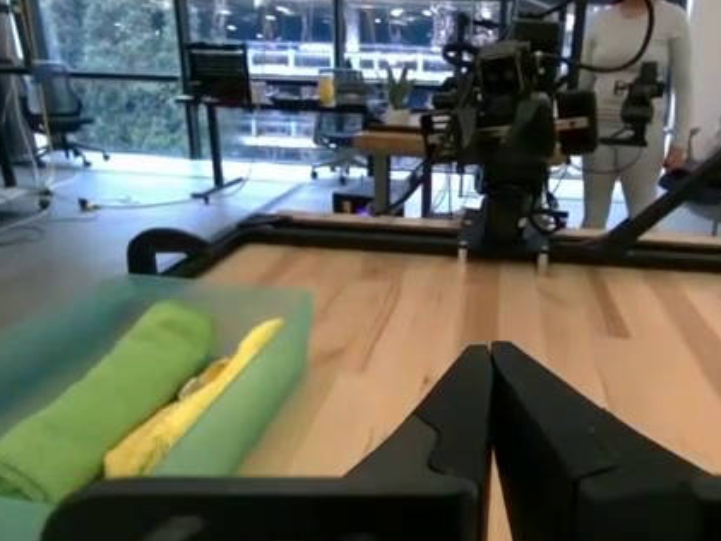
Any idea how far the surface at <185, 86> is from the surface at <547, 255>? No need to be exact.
3.7 meters
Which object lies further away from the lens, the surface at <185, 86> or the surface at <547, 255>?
the surface at <185, 86>
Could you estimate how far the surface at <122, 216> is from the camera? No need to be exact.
3.8 meters
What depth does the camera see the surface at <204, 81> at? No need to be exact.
3.7 meters
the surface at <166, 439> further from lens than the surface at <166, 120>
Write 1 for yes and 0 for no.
0
